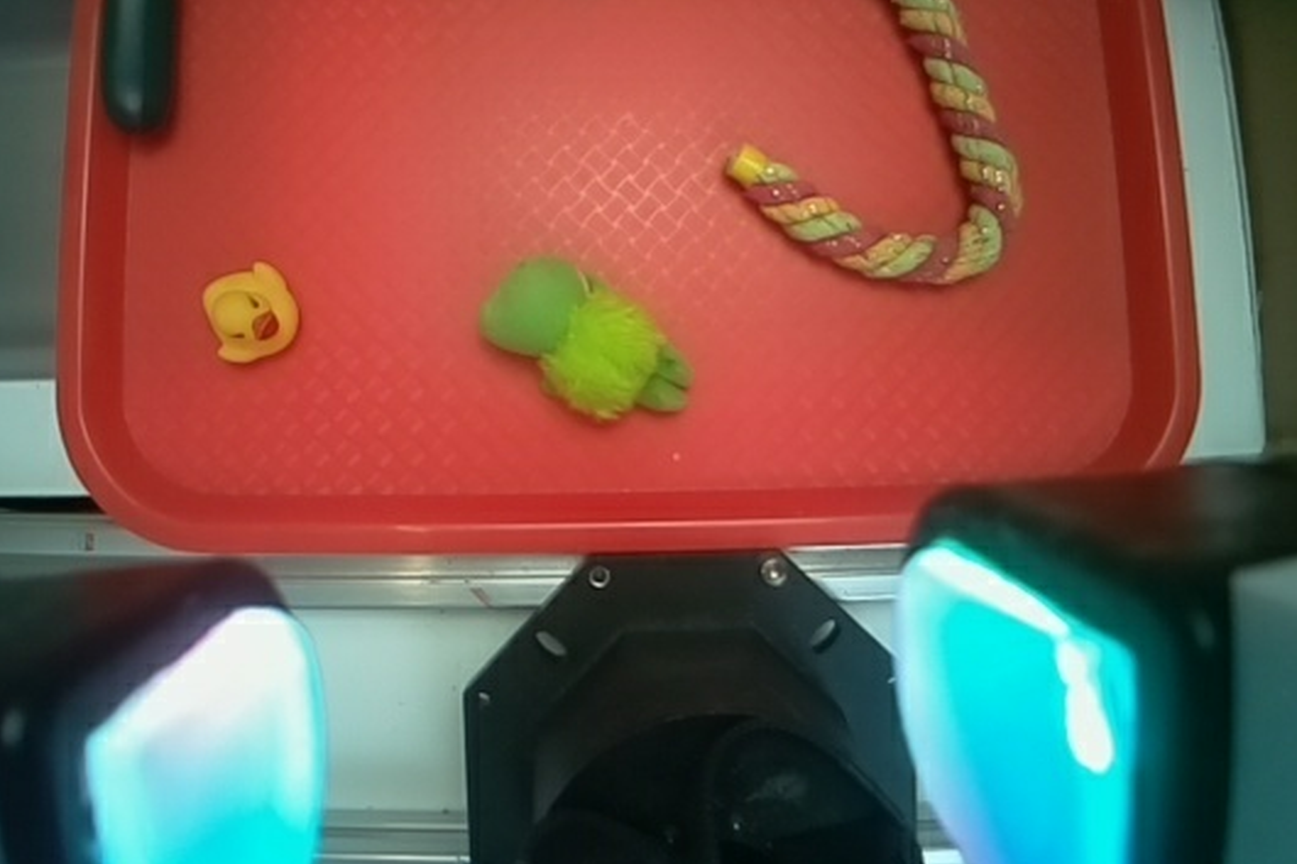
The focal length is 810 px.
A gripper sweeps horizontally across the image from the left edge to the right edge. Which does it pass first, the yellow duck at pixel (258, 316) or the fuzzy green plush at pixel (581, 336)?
the yellow duck
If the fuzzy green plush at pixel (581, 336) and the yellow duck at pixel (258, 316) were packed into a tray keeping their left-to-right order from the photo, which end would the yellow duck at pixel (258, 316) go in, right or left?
left
